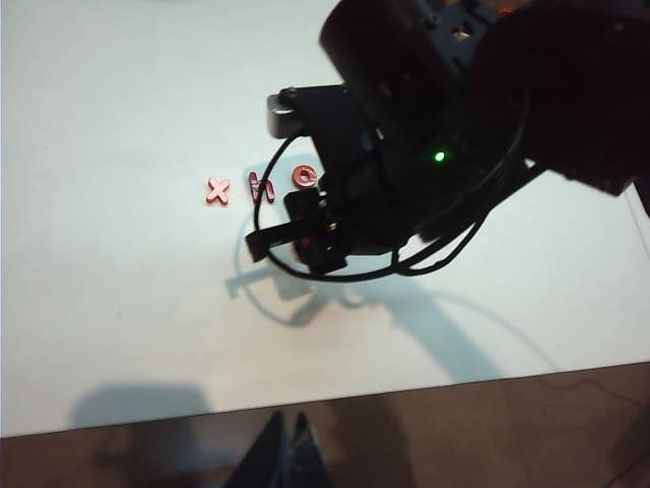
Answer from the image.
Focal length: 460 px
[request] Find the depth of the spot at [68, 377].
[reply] approximately 0.351 m
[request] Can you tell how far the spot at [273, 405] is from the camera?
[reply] approximately 0.381 m
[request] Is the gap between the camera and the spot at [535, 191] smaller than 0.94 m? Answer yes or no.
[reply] yes
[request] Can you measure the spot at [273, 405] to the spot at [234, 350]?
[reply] approximately 0.056 m
